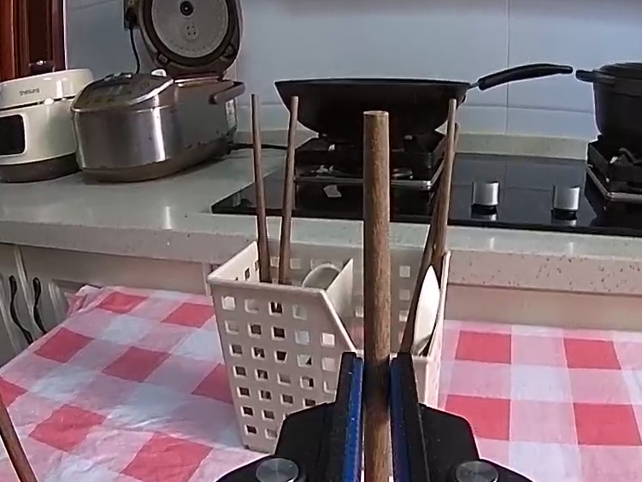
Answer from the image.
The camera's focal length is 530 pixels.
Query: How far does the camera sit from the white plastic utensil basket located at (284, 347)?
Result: approximately 0.334 m
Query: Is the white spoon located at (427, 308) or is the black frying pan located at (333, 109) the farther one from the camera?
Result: the black frying pan
